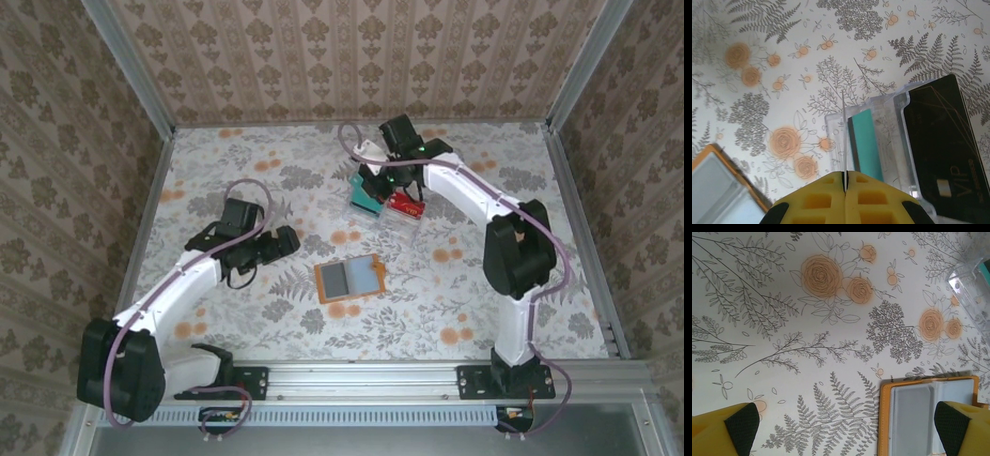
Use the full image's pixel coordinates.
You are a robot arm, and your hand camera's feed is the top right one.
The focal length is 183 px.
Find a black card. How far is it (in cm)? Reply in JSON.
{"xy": [938, 149], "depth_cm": 12.7}
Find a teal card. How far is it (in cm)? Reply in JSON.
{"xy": [866, 144], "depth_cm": 16.7}
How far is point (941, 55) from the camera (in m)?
0.236
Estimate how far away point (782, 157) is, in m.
0.231
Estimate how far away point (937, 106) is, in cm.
12.8
